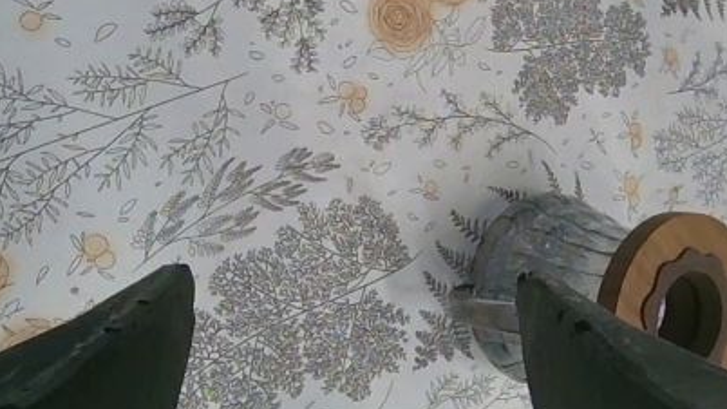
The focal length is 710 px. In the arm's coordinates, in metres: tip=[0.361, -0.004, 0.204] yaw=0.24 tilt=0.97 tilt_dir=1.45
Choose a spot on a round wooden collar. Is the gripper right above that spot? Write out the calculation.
Round wooden collar: at (680, 263)
Going straight down, the gripper lands at: (159, 237)
Offset right in the image ≈ 0.212 m
Offset up in the image ≈ -0.009 m
Image right, in the arm's axes = (cos(yaw), sin(yaw)) = (cos(0.24), sin(0.24)) = (0.971, 0.238)
Image up, in the arm's axes = (-sin(yaw), cos(yaw)) = (-0.238, 0.971)
Move = offset right × image right + offset up × image up = 0.212 × (0.971, 0.238) + (-0.009) × (-0.238, 0.971) = (0.208, 0.042) m
New position = tip + move = (0.361, -0.004) + (0.208, 0.042) = (0.569, 0.038) m
Distance to move = √(0.208² + 0.042²) = 0.212 m
Lined up (within 0.02 m)? 0.212 ≥ 0.02, so no
